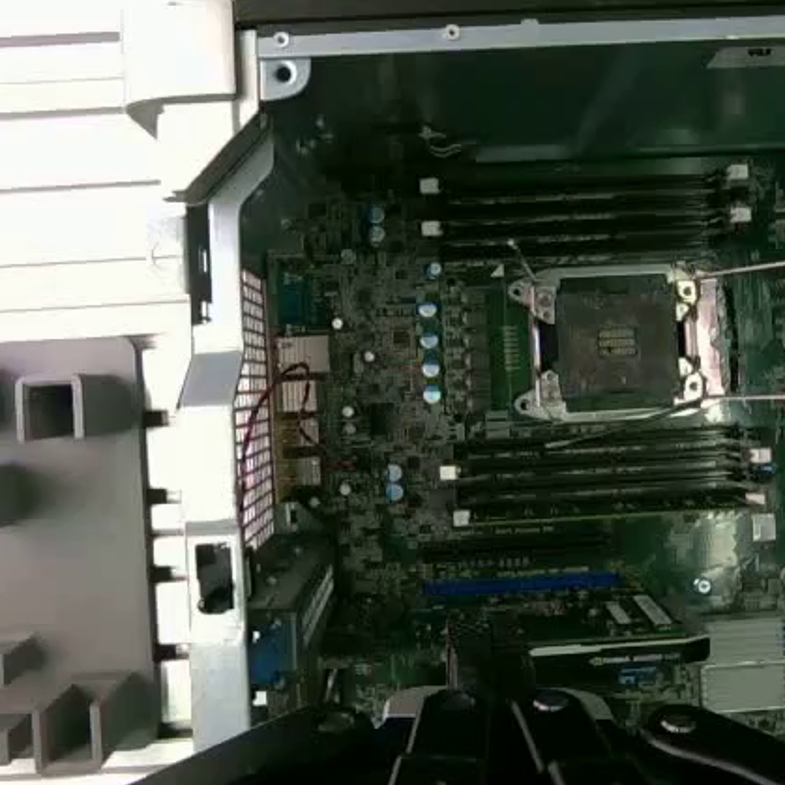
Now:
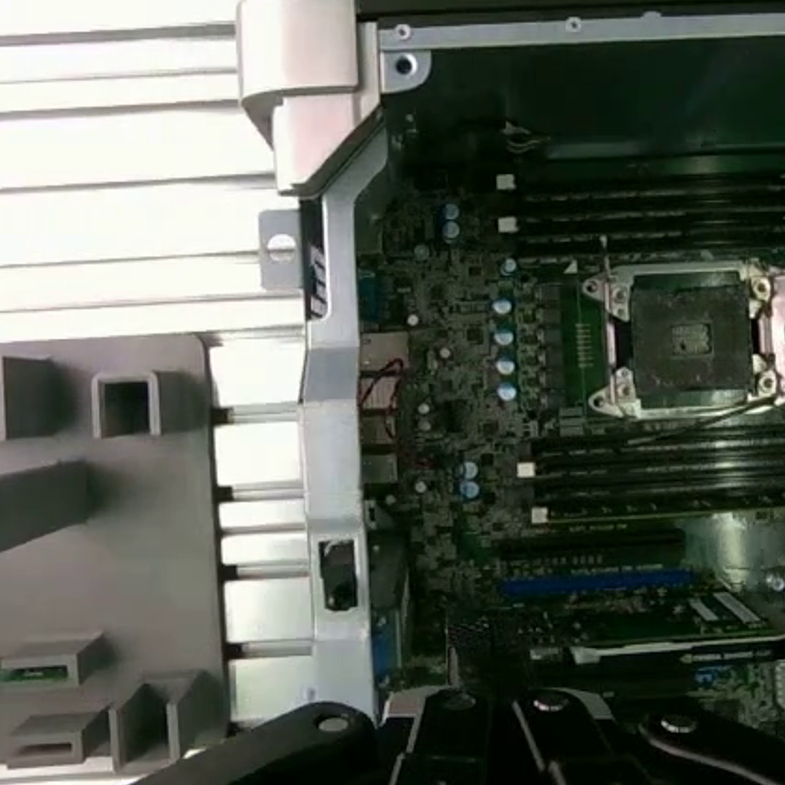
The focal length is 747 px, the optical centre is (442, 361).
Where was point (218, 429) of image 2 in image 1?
[150, 432]
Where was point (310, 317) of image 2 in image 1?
[199, 322]
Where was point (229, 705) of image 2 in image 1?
[160, 706]
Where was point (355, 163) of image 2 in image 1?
[242, 169]
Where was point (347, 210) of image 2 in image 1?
[232, 216]
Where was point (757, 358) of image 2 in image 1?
[683, 361]
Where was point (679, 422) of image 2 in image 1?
[605, 425]
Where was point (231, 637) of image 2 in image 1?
[162, 639]
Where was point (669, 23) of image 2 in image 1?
[549, 30]
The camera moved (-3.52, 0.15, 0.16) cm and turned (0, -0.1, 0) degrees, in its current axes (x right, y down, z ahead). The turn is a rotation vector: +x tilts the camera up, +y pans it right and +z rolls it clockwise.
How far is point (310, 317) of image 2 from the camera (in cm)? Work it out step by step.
In image 1: (199, 322)
Lens distortion: small
Corrected for the turn = (199, 322) rotated by (0, 0.1, 0) degrees = (200, 322)
Disparity in x = 200 - 310 = -110 px
Pixels from centre = 200 - 442 = -242 px
Depth = (focal length × move right - pixels from centre × move ahead) / disparity = (747 × (-3.52) - (-242) × 0.16) / (-110) = (-2629.44 - (-38.72)) / (-110) = -2590.72 / (-110) = 23.6 cm
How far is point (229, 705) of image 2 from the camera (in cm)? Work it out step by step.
In image 1: (160, 706)
Lens distortion: small
Corrected for the turn = (160, 706) rotated by (0, 0.1, 0) degrees = (161, 706)
Disparity in x = 161 - 229 = -68 px
Pixels from centre = 161 - 442 = -281 px
Depth = (focal length × move right - pixels from centre × move ahead) / disparity = (747 × (-3.52) - (-281) × 0.16) / (-68) = (-2629.44 - (-44.96)) / (-68) = -2584.48 / (-68) = 38.0 cm
